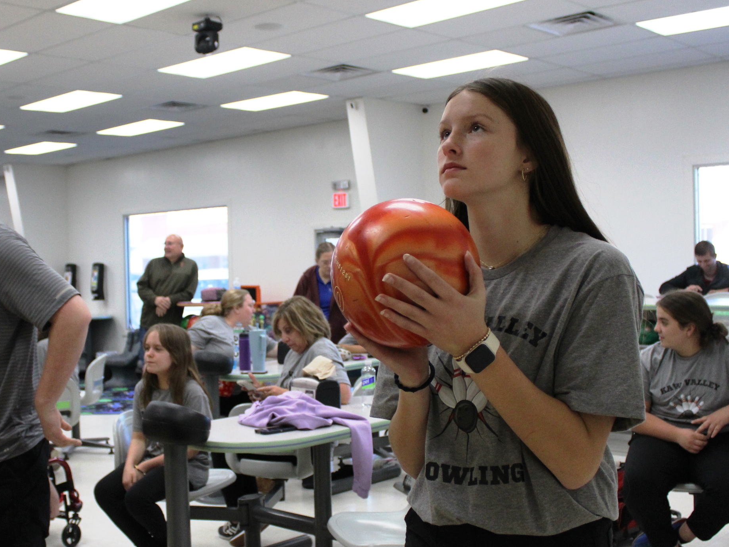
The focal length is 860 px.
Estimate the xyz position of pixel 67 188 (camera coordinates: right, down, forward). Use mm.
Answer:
(-4913, -1421, 13917)

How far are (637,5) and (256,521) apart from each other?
4.34 metres

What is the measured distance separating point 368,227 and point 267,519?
119 inches

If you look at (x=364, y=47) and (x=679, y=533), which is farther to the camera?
(x=364, y=47)

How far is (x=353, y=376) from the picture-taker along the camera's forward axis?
19.2 ft

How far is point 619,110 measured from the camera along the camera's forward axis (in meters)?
8.42

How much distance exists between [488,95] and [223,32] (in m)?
5.44

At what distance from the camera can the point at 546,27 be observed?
21.5ft

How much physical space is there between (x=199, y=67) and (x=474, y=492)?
6.79 m

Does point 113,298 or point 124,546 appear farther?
point 113,298

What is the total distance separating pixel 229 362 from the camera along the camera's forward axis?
4943 mm

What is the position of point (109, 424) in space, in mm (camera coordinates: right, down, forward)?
(-2410, 1429, 7929)

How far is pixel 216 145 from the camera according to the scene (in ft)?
38.3

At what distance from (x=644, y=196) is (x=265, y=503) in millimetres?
5407

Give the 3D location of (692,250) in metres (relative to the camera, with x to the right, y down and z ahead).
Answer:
(2.91, -0.20, 8.06)

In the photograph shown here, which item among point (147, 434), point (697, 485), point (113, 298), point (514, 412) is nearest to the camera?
point (514, 412)

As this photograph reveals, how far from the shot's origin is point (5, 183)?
14094 millimetres

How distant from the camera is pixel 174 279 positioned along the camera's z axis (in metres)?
8.69

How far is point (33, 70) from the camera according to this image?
23.7 ft

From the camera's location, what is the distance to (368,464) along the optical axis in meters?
3.30

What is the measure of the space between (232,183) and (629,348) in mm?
10629

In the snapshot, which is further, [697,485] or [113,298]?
[113,298]

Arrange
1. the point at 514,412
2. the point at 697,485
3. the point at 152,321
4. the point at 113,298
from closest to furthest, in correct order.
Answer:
the point at 514,412 < the point at 697,485 < the point at 152,321 < the point at 113,298
